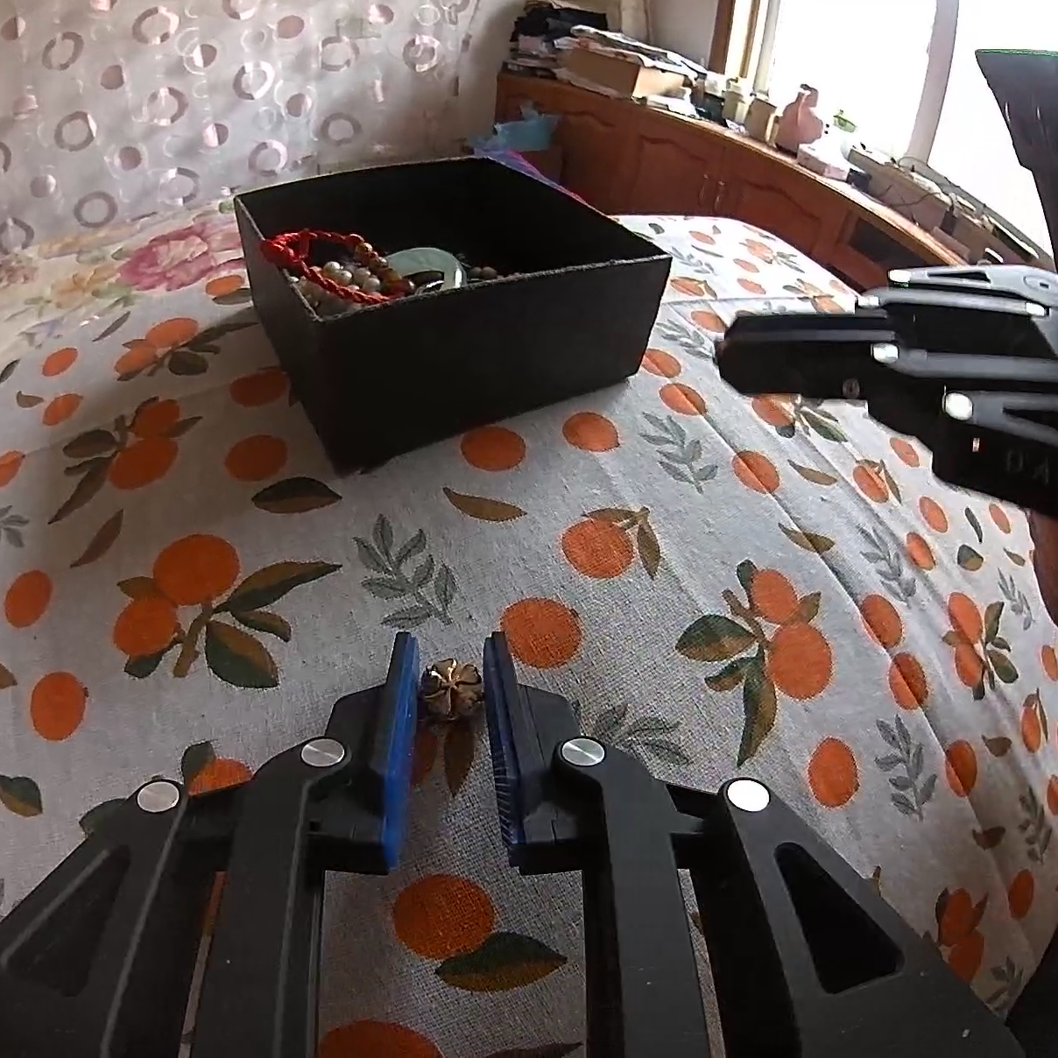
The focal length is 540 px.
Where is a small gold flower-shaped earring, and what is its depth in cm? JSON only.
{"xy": [451, 691], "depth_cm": 12.0}
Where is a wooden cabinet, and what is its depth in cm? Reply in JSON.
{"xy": [715, 157], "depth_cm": 108.3}
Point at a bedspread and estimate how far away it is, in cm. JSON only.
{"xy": [190, 586], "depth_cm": 13.9}
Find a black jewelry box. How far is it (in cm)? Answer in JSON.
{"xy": [453, 341], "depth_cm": 14.6}
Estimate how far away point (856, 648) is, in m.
0.13
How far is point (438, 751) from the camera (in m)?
0.12
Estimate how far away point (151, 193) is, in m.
1.43
